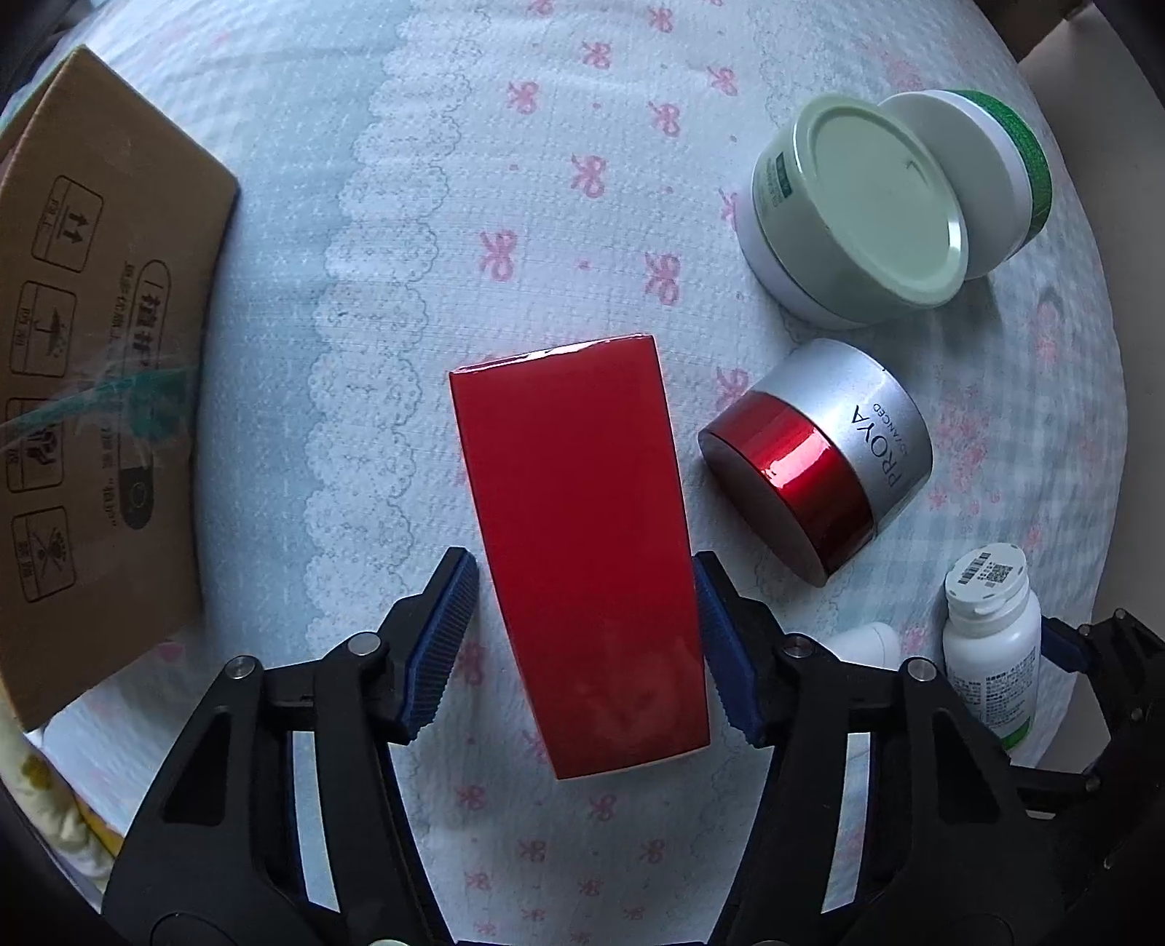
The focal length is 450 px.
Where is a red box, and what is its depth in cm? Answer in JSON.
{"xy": [582, 538], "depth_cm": 8.7}
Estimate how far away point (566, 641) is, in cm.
8.8
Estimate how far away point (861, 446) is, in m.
0.084
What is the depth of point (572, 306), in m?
0.122
